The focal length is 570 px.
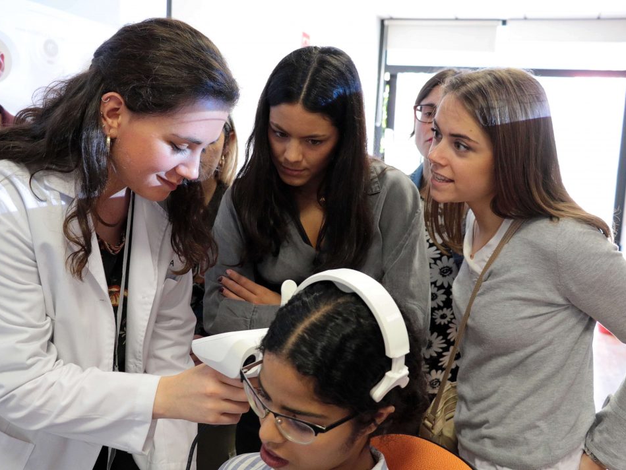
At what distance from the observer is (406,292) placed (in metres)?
1.37

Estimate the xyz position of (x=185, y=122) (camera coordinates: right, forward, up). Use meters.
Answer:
(-0.24, 1.07, 0.21)

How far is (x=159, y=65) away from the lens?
1.06 metres

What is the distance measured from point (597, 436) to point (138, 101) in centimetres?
114

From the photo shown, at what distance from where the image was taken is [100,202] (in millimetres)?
1196

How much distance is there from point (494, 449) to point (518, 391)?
131mm

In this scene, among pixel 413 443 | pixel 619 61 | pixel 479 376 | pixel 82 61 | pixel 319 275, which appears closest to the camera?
pixel 319 275

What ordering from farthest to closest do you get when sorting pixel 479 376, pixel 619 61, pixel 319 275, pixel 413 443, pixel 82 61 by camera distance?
1. pixel 619 61
2. pixel 82 61
3. pixel 479 376
4. pixel 413 443
5. pixel 319 275

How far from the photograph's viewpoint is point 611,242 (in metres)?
1.15

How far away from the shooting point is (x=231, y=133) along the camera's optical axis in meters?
2.03

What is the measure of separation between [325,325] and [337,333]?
0.02 metres

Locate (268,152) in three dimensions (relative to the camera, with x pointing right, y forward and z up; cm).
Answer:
(-11, 145, 21)

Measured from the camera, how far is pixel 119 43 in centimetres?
109

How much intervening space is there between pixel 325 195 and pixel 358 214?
12 cm

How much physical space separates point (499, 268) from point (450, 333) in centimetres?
51

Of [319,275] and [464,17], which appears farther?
[464,17]

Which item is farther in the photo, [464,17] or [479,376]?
[464,17]

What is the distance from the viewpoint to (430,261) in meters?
1.71

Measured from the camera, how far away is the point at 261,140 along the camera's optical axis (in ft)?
4.74

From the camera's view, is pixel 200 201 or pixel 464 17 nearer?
pixel 200 201

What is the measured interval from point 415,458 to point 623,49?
22.7 ft

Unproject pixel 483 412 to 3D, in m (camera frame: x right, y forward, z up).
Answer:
(0.36, 1.23, -0.38)

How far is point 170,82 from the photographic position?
41.5 inches
